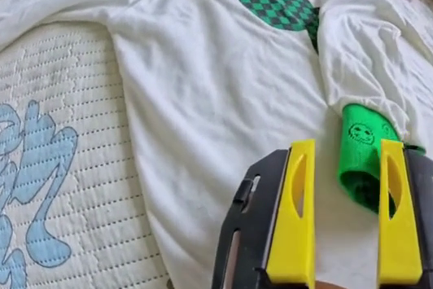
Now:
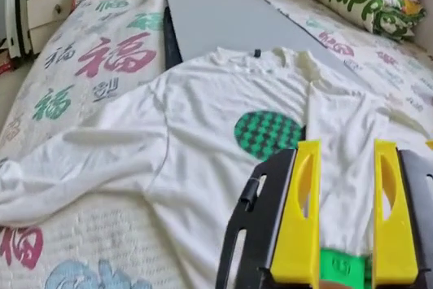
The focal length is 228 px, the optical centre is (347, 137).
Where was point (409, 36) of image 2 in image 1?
out of view
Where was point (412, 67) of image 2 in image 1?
[426, 13]
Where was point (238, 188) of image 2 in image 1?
[225, 36]
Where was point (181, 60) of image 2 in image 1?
out of view
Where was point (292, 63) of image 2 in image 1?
out of view
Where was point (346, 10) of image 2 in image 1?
out of view
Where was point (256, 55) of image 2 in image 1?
out of view
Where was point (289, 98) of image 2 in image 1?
out of view
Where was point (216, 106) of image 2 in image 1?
out of view
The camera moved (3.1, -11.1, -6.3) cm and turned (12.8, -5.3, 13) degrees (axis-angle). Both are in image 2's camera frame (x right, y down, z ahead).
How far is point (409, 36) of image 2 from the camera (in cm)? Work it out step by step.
In image 1: out of view, so can't triangulate
Estimated depth ~ 185.6 cm
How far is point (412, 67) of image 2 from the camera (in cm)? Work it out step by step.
In image 1: (426, 13)
Lens distortion: too large to triangulate
Estimated depth ~ 132.9 cm
